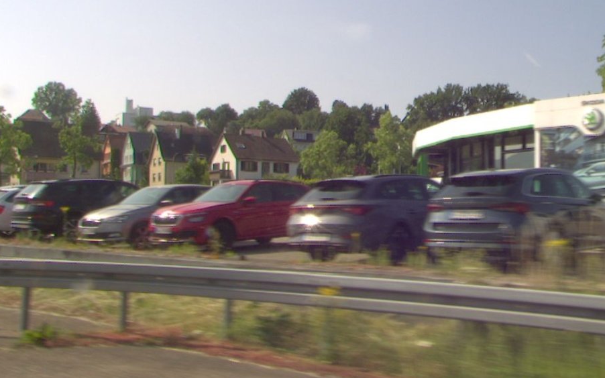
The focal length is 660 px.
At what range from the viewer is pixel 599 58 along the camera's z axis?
64.1 metres

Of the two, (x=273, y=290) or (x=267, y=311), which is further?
(x=267, y=311)

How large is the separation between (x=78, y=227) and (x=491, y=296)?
11.4m

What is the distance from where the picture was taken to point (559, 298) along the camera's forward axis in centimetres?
521

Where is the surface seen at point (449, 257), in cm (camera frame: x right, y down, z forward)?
(172, 76, 750)

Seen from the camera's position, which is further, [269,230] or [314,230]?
[269,230]

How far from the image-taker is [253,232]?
1463 centimetres

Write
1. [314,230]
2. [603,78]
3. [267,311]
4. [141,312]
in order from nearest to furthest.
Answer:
[267,311]
[141,312]
[314,230]
[603,78]

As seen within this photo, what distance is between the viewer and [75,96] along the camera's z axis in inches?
3237

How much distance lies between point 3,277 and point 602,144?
2038 centimetres

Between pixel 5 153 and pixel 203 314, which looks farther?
pixel 5 153

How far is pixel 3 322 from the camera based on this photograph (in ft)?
29.5

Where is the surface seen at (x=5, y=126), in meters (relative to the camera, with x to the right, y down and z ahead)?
(-33.84, -7.04, 83.59)

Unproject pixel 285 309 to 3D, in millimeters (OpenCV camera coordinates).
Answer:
(-159, 1263, 7322)

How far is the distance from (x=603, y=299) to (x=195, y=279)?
14.0 ft

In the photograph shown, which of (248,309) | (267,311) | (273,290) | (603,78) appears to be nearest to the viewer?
(273,290)

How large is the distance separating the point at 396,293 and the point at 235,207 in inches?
334

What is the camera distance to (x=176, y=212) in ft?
45.9

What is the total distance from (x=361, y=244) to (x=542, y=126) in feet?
56.1

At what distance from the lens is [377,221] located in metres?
9.99

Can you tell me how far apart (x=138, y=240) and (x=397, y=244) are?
7.45m

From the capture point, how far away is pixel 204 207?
13965 mm

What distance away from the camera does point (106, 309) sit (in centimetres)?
975
